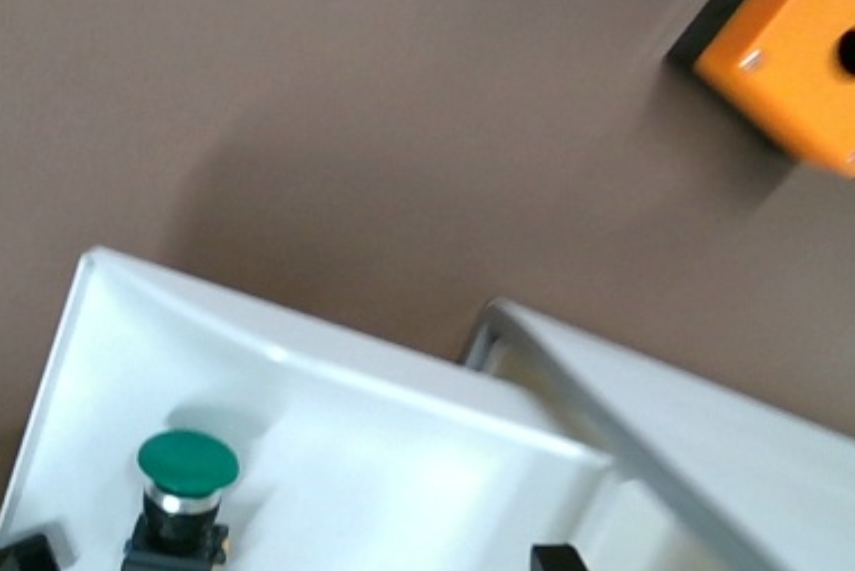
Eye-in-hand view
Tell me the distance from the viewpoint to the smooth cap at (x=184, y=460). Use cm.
Around 30.9 centimetres
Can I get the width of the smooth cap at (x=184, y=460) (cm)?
Around 3.5 centimetres
